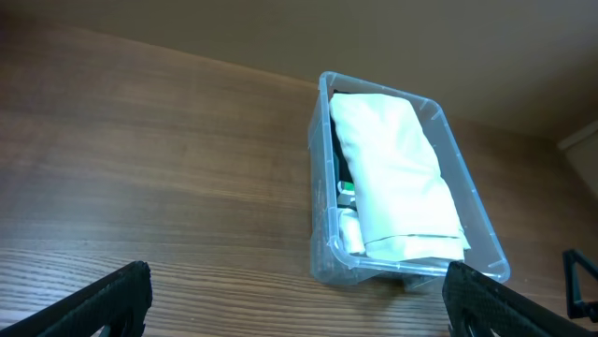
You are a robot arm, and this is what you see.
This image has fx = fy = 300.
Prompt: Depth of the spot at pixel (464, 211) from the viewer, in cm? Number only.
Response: 52.2

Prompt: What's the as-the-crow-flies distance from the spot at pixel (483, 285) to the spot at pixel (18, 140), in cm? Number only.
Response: 63.0

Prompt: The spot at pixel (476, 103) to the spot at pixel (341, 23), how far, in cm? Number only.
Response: 46.8

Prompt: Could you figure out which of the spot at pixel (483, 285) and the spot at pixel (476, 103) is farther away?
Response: spot at pixel (476, 103)

